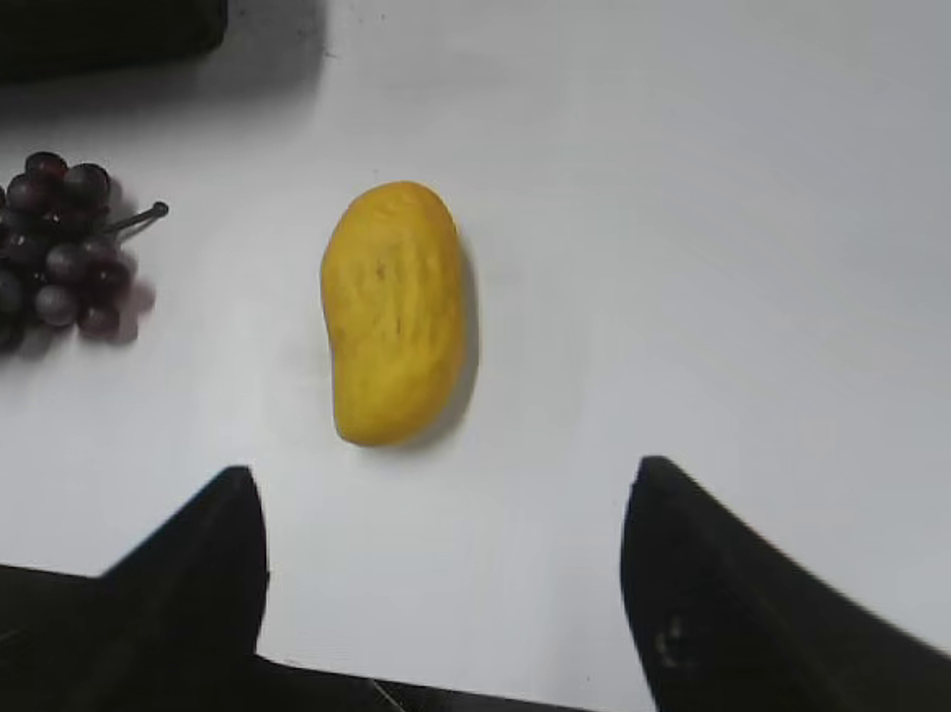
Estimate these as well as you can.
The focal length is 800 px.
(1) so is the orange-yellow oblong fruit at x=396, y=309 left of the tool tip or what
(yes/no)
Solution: Yes.
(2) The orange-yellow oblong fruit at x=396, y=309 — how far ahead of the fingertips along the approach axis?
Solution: 20.3 cm.
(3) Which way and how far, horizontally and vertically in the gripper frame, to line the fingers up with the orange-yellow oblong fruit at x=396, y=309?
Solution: 1.7 cm left, 4.1 cm down.
